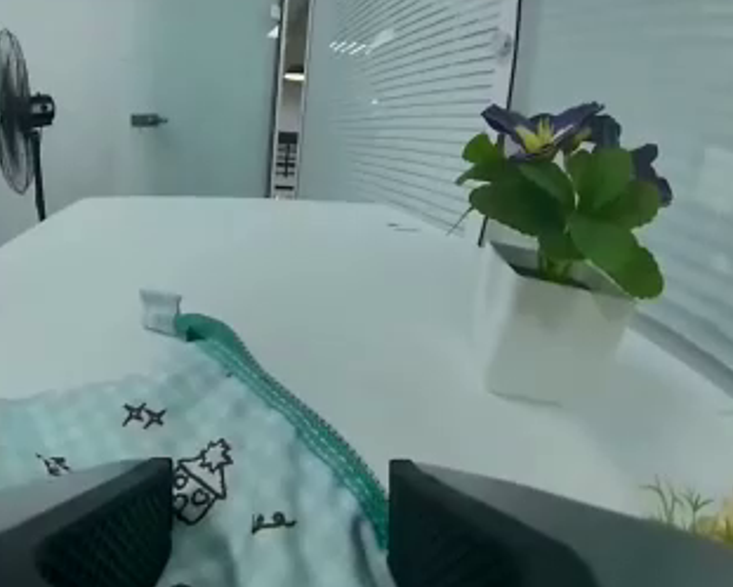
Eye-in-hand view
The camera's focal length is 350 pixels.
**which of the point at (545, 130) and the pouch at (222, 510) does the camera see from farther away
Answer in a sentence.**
The point at (545, 130) is more distant.

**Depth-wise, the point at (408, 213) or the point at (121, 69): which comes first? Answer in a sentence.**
The point at (408, 213) is closer to the camera.

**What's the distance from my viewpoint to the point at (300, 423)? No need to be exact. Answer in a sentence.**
It's about 12 cm away.

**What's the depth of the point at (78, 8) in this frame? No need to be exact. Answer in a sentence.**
It's roughly 129 cm from the lens.

